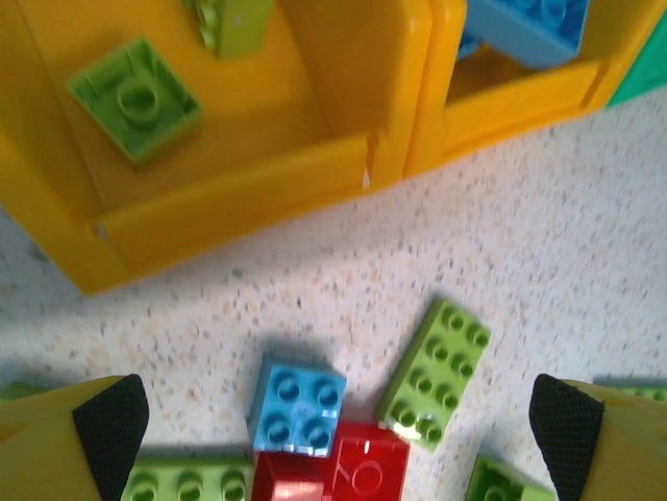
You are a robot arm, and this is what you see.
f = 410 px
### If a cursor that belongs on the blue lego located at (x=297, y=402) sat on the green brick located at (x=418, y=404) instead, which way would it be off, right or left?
Right

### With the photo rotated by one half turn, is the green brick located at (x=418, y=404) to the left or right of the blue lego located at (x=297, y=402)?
Left

